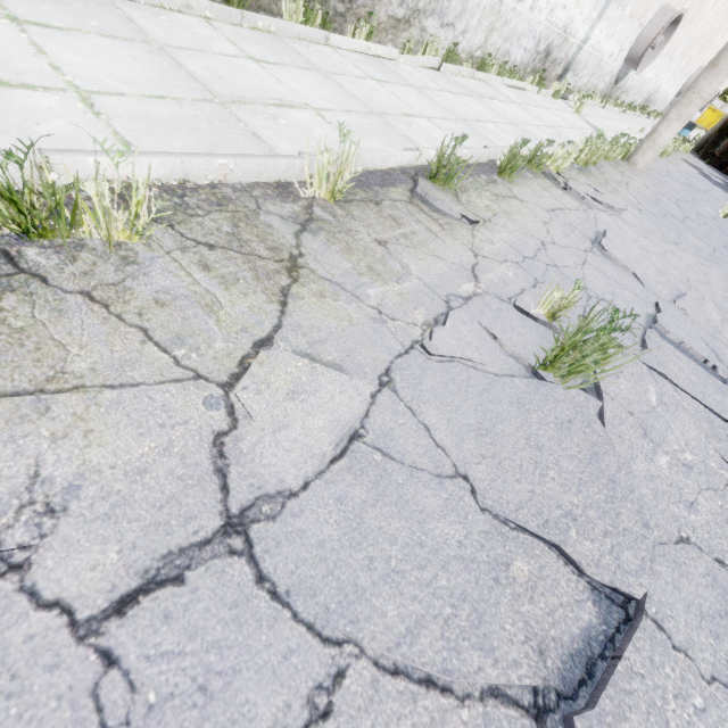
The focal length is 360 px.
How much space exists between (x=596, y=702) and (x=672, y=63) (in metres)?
31.4

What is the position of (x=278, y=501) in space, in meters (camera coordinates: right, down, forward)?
(-0.30, 0.47, 1.25)

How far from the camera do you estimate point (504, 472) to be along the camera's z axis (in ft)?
5.43

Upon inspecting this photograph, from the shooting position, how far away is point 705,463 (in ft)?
7.23

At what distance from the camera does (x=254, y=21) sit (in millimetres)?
4504

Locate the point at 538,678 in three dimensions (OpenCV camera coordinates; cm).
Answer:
(53, 96, 111)

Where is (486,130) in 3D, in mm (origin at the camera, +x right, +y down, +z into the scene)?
(1907, -3645, 5676)

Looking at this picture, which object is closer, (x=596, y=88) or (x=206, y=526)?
(x=206, y=526)

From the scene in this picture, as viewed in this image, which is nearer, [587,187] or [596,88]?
[587,187]

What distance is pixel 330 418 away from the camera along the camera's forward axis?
145cm

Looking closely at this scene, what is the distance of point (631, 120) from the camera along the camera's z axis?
58.1 ft

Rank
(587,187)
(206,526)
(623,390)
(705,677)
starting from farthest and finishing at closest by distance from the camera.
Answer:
(587,187), (623,390), (705,677), (206,526)

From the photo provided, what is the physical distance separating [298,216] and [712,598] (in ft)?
9.54

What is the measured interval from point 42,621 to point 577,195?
6.23 metres

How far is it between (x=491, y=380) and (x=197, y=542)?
159cm

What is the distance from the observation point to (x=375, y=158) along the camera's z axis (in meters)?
3.14

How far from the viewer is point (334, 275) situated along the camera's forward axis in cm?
212

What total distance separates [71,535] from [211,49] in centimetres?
452

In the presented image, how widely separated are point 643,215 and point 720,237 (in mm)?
2757

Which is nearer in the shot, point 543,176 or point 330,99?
point 330,99

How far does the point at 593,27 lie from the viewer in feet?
38.4

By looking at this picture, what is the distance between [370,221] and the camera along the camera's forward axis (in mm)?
2654

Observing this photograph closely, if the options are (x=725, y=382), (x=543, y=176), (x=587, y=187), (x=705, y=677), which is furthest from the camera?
(x=587, y=187)
